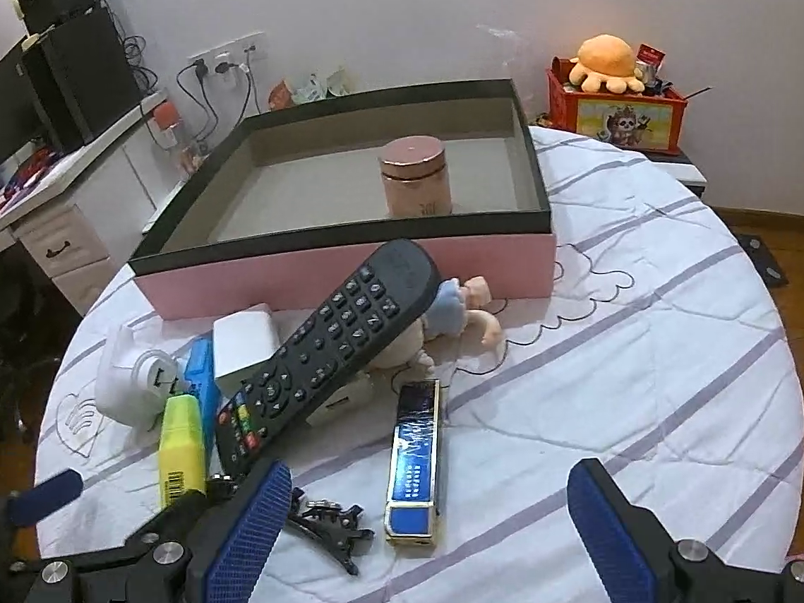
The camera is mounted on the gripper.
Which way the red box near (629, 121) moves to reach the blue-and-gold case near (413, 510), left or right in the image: left.
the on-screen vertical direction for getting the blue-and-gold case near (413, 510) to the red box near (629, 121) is up
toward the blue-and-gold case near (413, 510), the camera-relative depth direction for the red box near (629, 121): closer
